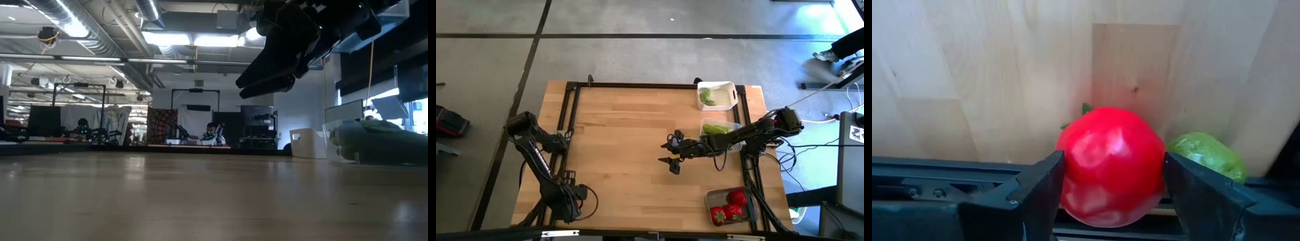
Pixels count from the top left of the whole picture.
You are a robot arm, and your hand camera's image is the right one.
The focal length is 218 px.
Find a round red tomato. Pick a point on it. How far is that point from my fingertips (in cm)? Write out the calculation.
Where the fingertips would meet: pixel (1107, 160), depth ≈ 11.0 cm
Round red tomato: pixel (1110, 166), depth ≈ 10.2 cm
Ahead = object depth - fingertip depth = 10.2 - 11.0 = -0.8 cm
Right of the fingertips ≈ 0.1 cm
Down from the fingertips ≈ 0.1 cm
Total distance = √(ahead² + right² + down²) = √((-0.8)² + 0.1² + 0.1²) = 0.8 cm
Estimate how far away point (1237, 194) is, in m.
0.062
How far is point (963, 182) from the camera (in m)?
0.171
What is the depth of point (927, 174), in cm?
17.6
